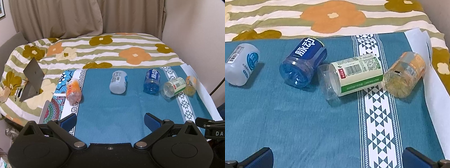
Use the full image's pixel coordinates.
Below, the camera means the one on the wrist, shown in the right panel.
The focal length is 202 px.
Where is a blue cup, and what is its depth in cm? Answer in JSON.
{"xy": [304, 62], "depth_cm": 34.1}
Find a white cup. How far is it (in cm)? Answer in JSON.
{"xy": [241, 67], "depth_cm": 35.1}
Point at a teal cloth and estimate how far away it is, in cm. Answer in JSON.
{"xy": [284, 122], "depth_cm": 33.9}
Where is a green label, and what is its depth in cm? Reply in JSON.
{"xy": [352, 75], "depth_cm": 32.8}
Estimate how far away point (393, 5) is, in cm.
89.5
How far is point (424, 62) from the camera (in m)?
0.35
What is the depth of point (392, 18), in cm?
81.4
